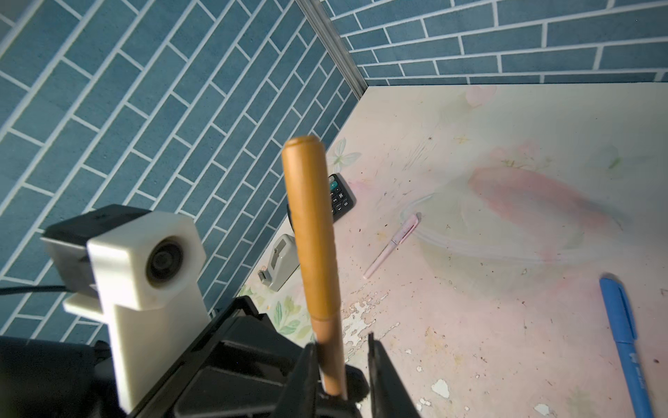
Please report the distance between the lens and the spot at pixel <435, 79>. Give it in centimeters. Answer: 52.4 centimeters
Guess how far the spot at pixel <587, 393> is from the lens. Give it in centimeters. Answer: 23.3 centimeters
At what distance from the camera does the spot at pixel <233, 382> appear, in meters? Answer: 0.111 meters
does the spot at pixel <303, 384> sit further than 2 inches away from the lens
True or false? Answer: true
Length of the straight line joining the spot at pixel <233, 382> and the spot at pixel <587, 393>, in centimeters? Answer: 33.4 centimeters
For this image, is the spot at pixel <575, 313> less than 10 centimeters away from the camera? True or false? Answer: false
